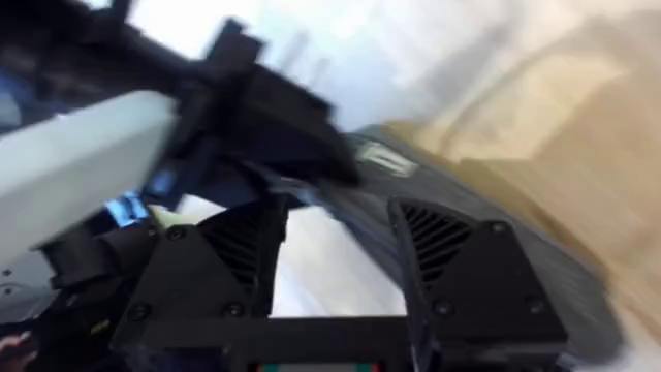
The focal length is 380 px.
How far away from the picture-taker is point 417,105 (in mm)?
297

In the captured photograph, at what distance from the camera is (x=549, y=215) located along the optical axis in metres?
0.266

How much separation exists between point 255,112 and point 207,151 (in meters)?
0.033

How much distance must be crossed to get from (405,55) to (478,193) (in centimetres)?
12.0

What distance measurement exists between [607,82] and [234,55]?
0.222 meters

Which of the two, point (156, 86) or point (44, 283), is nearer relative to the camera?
point (156, 86)

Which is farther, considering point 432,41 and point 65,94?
point 432,41

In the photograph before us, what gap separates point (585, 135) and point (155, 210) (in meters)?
0.496

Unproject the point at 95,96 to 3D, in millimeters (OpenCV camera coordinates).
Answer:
(-109, -38, 172)

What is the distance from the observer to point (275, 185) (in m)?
0.230

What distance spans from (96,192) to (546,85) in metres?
0.266

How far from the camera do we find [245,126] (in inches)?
7.77

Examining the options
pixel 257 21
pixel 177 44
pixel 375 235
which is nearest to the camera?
pixel 375 235

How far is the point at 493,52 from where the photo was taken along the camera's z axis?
0.856 ft

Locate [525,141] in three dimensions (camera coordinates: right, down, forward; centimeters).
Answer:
(13.2, -2.8, 26.3)

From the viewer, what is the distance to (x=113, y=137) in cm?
14.8

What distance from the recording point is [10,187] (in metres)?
0.118

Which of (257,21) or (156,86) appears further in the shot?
(257,21)

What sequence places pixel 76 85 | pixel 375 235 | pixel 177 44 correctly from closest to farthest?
pixel 76 85 < pixel 375 235 < pixel 177 44

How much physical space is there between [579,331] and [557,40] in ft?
0.580

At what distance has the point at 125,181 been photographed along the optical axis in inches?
7.15

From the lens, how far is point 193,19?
15.72 inches

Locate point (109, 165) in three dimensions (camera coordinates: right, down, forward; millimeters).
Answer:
(-94, -6, 157)
